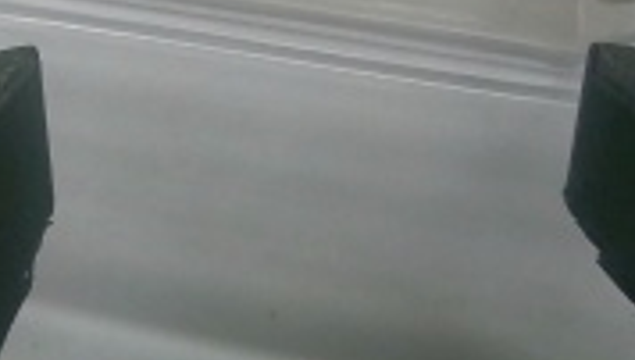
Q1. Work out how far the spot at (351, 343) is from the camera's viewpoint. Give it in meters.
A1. 0.129 m

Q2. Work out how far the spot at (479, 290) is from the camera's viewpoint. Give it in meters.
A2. 0.134 m

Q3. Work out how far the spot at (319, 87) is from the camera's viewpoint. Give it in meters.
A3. 0.151 m

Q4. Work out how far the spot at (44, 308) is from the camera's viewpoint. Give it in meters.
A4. 0.129 m

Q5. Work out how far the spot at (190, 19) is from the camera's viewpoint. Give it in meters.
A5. 0.157 m

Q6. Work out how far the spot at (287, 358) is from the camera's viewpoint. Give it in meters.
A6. 0.128 m

